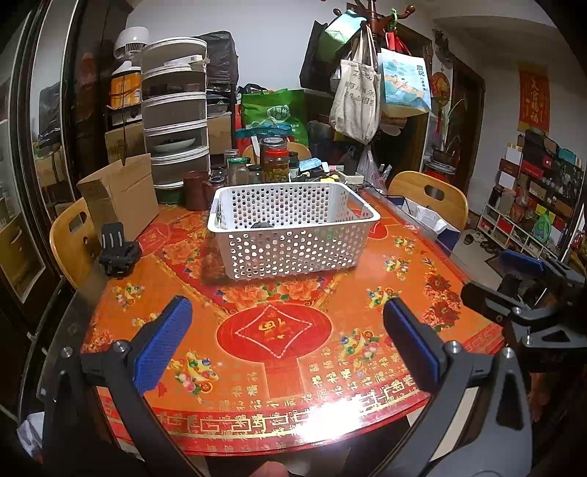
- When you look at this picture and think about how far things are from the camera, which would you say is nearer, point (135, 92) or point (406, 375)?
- point (406, 375)
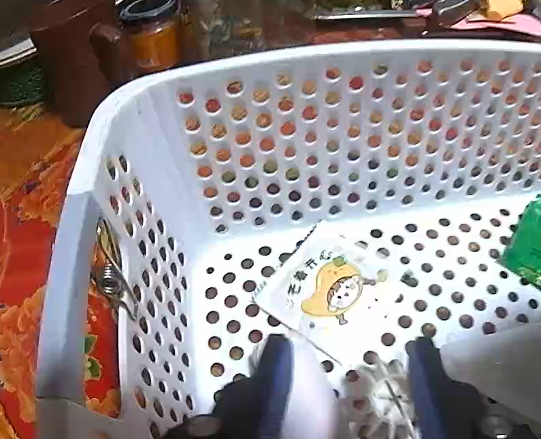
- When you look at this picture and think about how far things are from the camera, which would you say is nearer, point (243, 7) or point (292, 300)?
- point (292, 300)
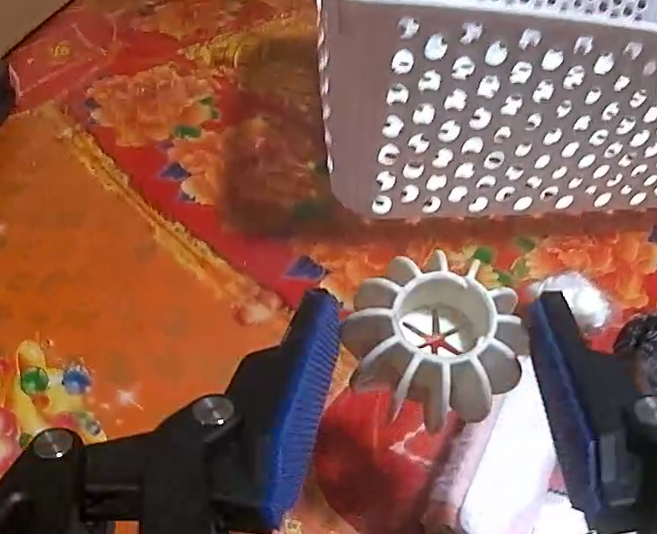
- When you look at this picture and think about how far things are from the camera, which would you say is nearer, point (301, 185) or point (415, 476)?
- point (415, 476)
